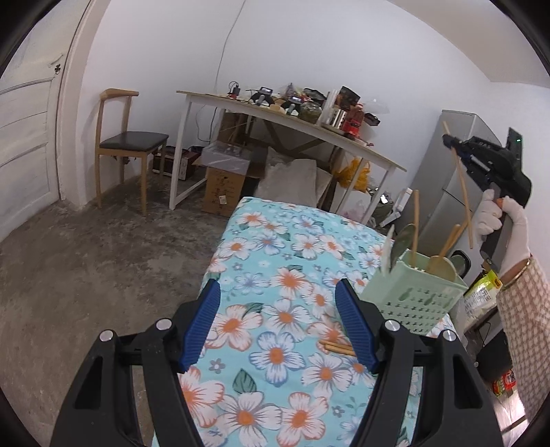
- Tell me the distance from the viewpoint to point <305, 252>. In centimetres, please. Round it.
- roughly 40 centimetres
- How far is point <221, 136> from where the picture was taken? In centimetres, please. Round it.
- roughly 157 centimetres
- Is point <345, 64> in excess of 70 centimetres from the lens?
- yes
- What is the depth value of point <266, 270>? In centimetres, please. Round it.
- roughly 34 centimetres
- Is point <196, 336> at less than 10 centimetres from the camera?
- yes
